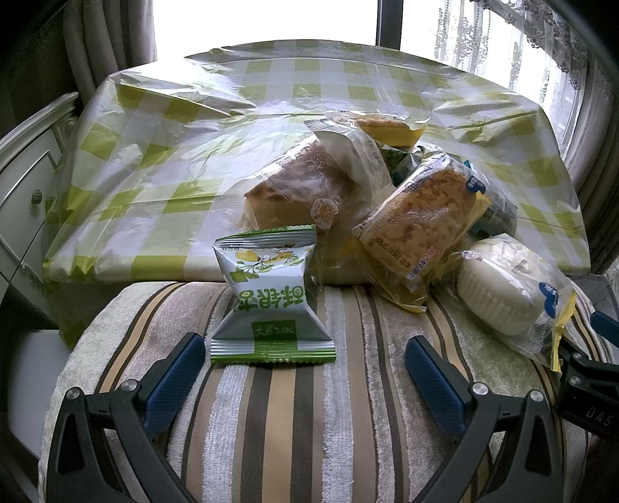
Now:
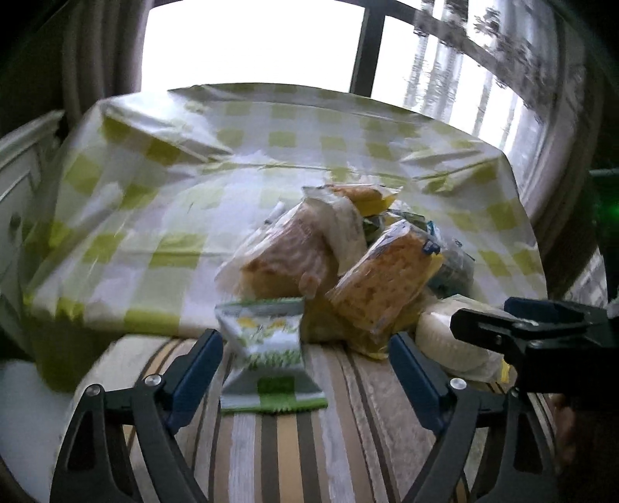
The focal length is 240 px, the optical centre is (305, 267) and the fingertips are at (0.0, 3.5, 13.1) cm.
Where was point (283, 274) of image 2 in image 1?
[293, 201]
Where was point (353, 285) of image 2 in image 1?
[387, 221]
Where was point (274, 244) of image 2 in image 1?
[284, 169]
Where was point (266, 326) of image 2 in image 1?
[268, 258]
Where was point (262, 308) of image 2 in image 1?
[266, 239]
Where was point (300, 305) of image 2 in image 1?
[311, 234]
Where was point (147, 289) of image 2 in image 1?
[157, 236]
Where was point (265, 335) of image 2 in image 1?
[264, 268]
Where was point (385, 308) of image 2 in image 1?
[426, 250]
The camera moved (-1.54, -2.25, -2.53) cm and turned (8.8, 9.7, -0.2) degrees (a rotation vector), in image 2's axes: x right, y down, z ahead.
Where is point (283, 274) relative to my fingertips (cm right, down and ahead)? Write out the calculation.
In image 1: (293, 201)
Lens distortion: small
With the camera's turn undone = (293, 201) rotated by (-8.8, -9.7, 0.2) degrees = (253, 238)
Shift in y = 238 - 274 = -36 px
Pixels from centre = 238 - 267 = -29 px
Depth = (focal length * move down - pixels from centre * move ahead) / shift = (240 * (-2.25) - (-29) * (-2.53)) / (-36) = (-540 - 73.37) / (-36) = -613.37 / (-36) = 17.0 cm
Right of the camera = (x - centre x) * depth / focal length = (283 - 305) * 17.0 / 240 = -1.6 cm
Down from the camera = (y - centre y) * depth / focal length = (274 - 267) * 17.0 / 240 = 0.5 cm
From the fingertips = (right, down, depth) - fingertips = (-1.6, 0.5, 17.0) - (0.0, 3.5, 13.1) = (-1.6, -3.0, 3.9) cm
Would the fingertips close on that exact spot? no
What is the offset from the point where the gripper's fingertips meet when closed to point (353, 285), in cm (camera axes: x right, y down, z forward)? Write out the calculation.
In image 1: (387, 221)
Lens distortion: too large to triangulate
Estimated depth ≈ 17.6 cm
Right of the camera = (x - centre x) * depth / focal length = (353 - 305) * 17.6 / 240 = 3.5 cm
Down from the camera = (y - centre y) * depth / focal length = (285 - 267) * 17.6 / 240 = 1.3 cm
From the fingertips = (right, down, depth) - fingertips = (3.5, 1.3, 17.6) - (0.0, 3.5, 13.1) = (3.5, -2.2, 4.5) cm
Would the fingertips close on that exact spot? no
